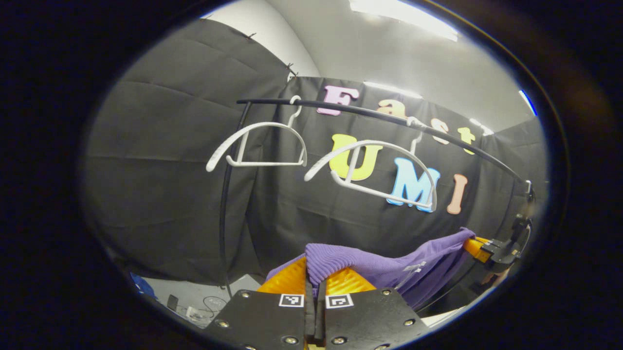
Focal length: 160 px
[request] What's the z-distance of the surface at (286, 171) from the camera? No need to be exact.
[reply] roughly 96 cm
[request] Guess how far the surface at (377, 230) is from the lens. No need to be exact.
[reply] roughly 77 cm
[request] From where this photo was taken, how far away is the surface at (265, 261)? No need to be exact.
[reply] roughly 90 cm
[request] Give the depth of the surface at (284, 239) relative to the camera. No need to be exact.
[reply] roughly 88 cm
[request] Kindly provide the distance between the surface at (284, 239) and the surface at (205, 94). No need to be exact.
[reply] roughly 107 cm
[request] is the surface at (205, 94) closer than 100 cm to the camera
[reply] yes
